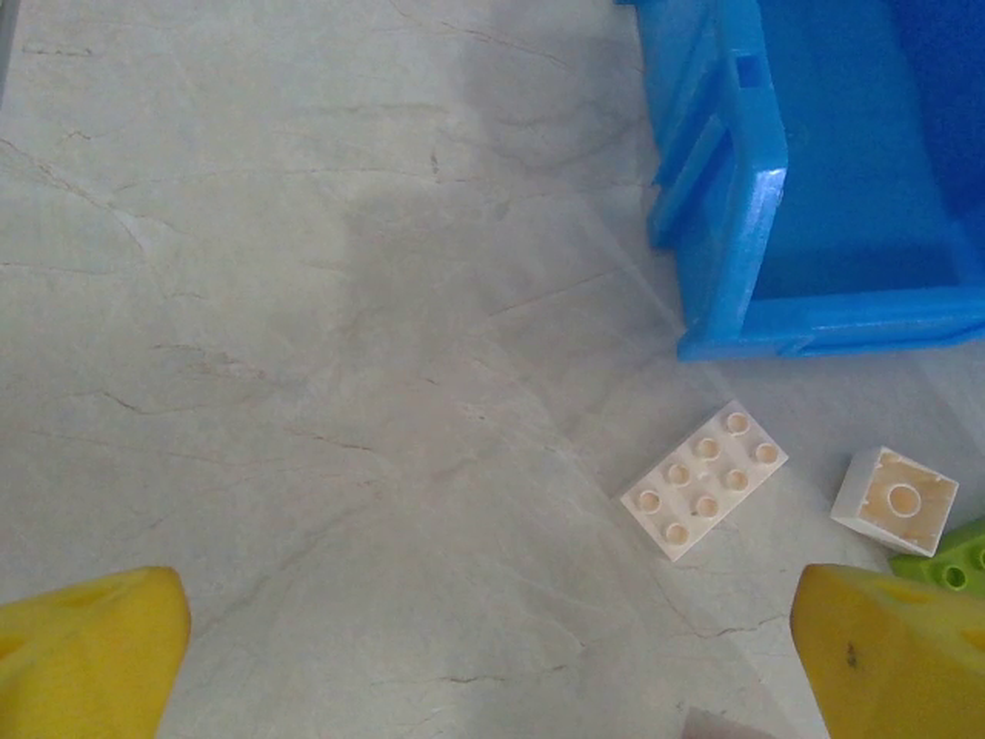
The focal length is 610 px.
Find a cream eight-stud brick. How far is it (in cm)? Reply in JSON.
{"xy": [704, 479], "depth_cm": 23.8}
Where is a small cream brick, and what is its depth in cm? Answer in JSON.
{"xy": [893, 499], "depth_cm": 23.3}
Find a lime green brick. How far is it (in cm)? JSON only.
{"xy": [947, 559], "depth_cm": 23.0}
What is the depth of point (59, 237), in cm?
28.8
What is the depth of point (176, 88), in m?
0.305
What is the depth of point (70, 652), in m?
0.069
